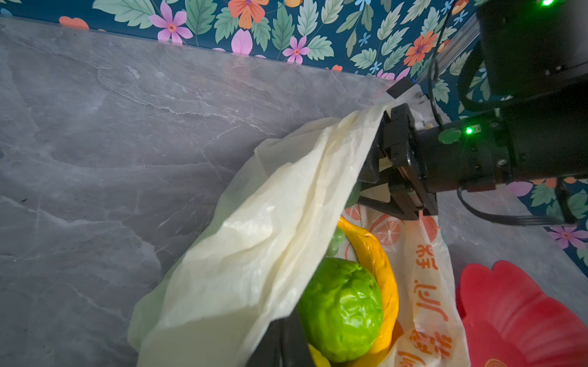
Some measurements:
> What's the distance to the spot at pixel x=148, y=243 from the camera position?
The spot at pixel x=148, y=243 sits about 18.6 cm away.
> The spot at pixel x=228, y=229 — depth?
Roughly 7.6 cm from the viewpoint.
> The spot at pixel x=328, y=167 to the spot at pixel x=200, y=159, how far?
They're about 18.8 cm apart.
